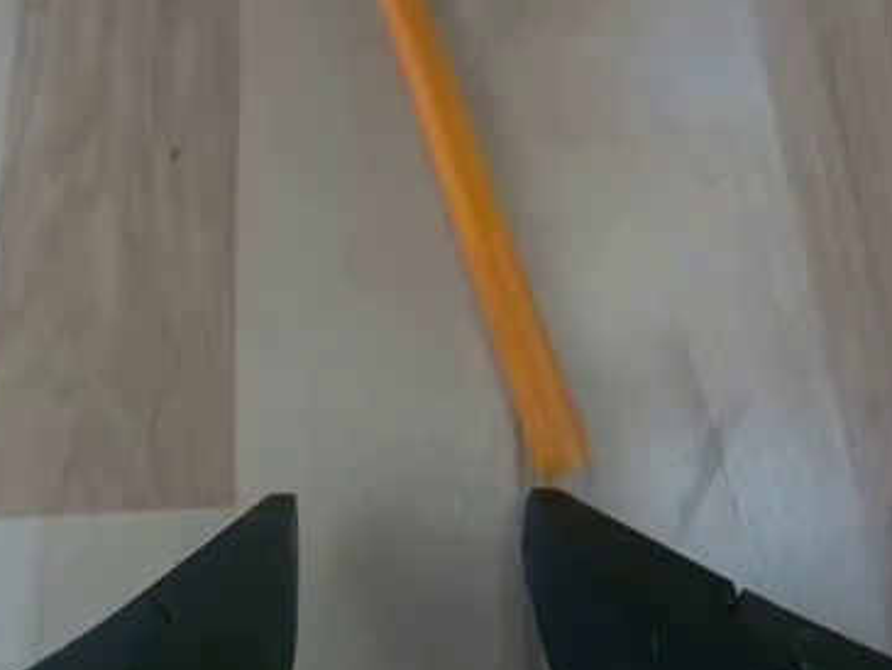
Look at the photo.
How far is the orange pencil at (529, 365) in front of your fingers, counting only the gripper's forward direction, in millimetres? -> 19 millimetres.
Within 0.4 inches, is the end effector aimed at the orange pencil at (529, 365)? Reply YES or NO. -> NO.
